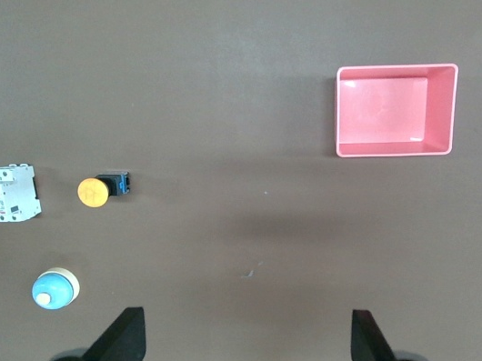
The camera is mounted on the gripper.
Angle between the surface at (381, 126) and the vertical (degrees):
89°
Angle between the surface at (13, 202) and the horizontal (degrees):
87°
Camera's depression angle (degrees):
76°
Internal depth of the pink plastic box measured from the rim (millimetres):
59 mm
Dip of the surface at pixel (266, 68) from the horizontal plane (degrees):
0°
